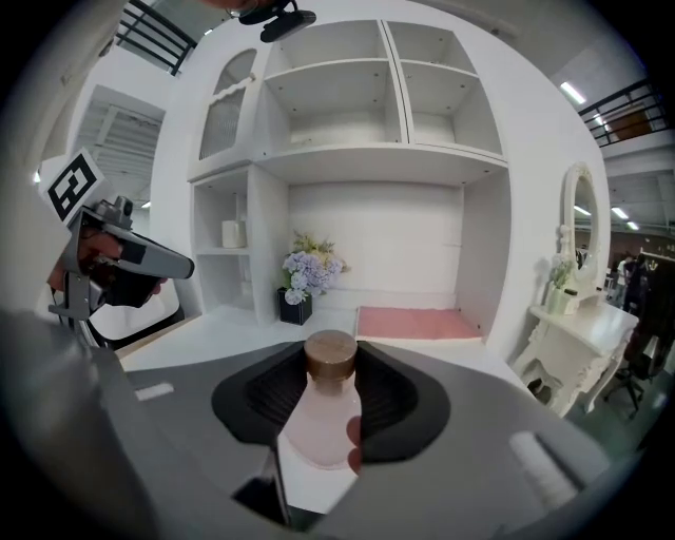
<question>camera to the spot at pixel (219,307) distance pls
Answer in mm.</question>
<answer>around 592 millimeters</answer>
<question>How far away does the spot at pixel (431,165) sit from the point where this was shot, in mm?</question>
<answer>around 389 millimeters</answer>
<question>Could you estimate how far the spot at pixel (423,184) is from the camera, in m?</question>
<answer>around 0.548 meters</answer>
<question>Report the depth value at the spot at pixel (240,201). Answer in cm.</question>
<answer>around 65.6 centimeters</answer>
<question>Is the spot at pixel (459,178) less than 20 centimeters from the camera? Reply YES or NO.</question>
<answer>NO</answer>
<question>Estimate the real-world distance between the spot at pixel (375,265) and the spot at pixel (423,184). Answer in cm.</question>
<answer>around 38.1 centimeters</answer>
